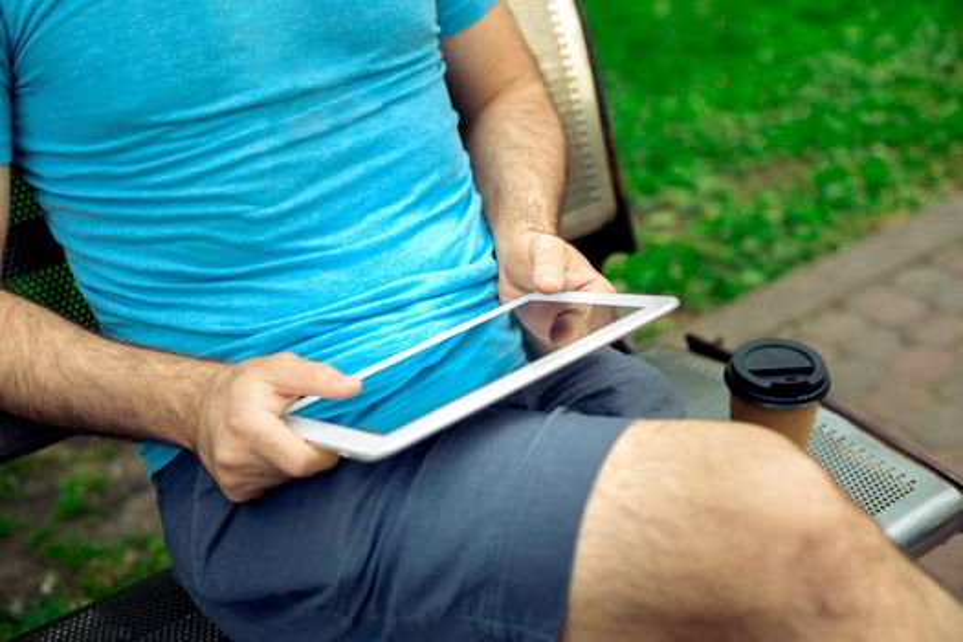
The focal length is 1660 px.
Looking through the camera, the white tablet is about 106.1 cm away.
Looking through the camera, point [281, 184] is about 111.8 cm away.
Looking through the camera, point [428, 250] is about 116.7 cm away.
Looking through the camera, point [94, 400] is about 108.8 cm away.
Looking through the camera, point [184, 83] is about 108.7 cm away.
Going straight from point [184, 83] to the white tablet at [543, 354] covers 29.4 cm.
